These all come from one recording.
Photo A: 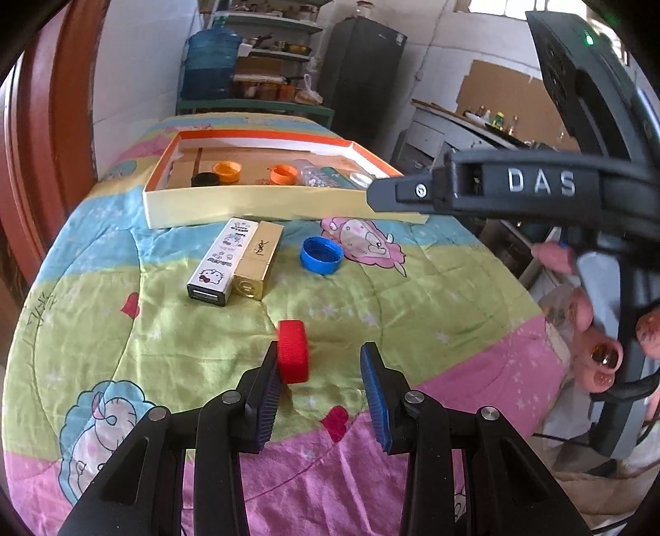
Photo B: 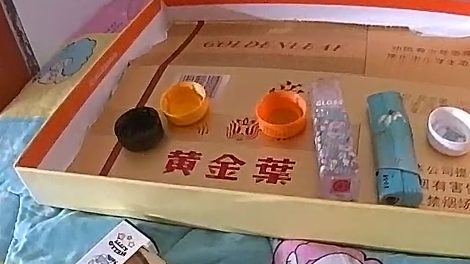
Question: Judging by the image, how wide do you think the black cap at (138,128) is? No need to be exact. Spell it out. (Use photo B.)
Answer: thirty-one millimetres

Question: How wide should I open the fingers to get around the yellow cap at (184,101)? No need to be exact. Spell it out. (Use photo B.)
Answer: thirty-one millimetres

